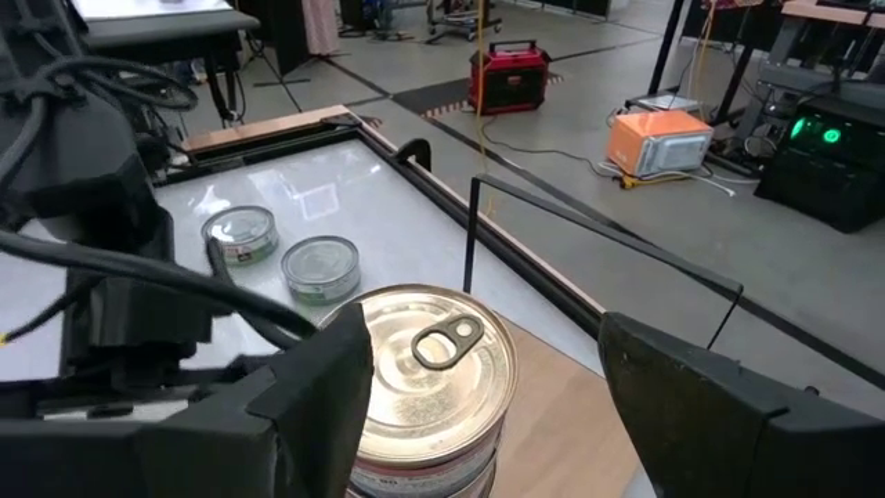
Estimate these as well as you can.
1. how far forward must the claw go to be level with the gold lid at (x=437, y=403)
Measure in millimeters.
37 millimeters
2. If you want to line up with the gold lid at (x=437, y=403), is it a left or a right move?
left
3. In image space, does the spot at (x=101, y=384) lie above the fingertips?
no
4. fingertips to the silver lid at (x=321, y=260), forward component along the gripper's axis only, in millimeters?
369 millimeters
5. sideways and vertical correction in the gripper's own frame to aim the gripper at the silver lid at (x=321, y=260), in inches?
left 6.0 inches, down 5.1 inches
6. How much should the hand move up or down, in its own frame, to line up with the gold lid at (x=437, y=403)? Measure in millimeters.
down 53 millimeters
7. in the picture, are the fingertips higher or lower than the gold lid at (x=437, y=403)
higher
